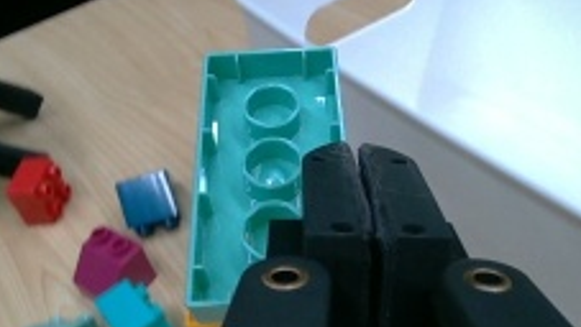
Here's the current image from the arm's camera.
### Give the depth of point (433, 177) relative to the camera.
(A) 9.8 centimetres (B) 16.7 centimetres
(B)

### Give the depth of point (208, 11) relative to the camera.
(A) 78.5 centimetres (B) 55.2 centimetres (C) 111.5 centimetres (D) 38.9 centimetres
(B)

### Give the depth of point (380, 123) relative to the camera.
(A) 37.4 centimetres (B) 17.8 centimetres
(B)

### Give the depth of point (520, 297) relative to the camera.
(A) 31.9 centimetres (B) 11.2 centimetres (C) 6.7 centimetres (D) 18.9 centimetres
(C)

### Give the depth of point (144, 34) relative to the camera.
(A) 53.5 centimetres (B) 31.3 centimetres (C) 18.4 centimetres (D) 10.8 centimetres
(A)

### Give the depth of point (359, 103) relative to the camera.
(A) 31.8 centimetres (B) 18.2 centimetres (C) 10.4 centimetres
(B)

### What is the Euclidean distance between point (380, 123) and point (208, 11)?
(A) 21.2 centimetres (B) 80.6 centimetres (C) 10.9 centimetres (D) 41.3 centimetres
(D)

